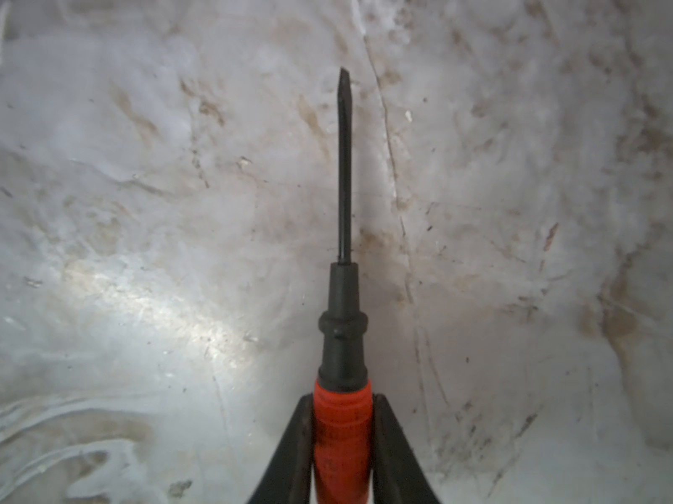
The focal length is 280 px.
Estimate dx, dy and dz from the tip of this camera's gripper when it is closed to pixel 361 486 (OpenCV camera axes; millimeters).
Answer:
(5, 12, -15)

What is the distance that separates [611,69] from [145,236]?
0.509 feet

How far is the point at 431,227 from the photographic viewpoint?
0.093 meters

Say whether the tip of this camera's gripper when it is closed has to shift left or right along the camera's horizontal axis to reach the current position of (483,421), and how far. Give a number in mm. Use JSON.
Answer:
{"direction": "right", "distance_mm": 53}

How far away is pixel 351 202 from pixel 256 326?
50 millimetres

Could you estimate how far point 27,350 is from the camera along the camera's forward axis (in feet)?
0.314

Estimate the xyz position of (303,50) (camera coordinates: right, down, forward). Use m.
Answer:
(-0.009, -0.056, 0.084)

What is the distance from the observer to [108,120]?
85mm

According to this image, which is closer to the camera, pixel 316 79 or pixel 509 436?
pixel 316 79

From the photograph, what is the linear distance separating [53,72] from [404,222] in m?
0.111

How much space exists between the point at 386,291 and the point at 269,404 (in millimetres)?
55

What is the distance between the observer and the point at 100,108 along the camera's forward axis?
0.085 metres

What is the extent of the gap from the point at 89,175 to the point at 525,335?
151 mm

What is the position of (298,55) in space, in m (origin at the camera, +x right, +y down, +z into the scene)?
(-0.011, -0.055, 0.084)

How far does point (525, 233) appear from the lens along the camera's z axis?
3.69 inches

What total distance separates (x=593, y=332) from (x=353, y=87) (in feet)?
0.380

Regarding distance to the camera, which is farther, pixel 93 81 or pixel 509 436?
pixel 509 436

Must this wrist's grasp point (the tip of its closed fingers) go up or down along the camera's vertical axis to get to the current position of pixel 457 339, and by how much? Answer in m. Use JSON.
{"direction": "up", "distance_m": 0.020}

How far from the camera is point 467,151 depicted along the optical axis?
8.9 cm

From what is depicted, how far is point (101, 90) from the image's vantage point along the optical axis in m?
0.084

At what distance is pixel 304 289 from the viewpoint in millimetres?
95

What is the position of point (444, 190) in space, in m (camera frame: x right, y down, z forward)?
(0.035, -0.019, 0.091)

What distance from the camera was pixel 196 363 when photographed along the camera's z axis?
0.321ft

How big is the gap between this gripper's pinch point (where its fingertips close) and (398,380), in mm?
22
